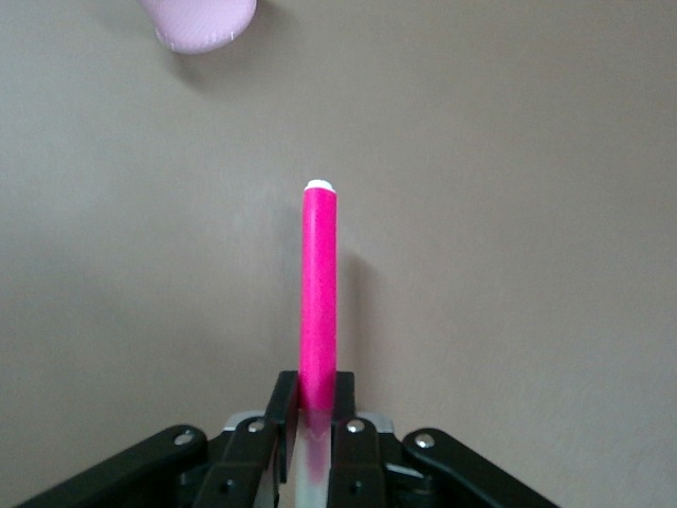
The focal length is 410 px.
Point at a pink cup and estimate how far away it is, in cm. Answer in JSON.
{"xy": [198, 21], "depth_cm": 27.6}
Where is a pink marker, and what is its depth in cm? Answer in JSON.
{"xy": [318, 296], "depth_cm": 16.1}
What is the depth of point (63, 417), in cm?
22.0
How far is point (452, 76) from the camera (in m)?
0.256
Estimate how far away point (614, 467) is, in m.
0.172
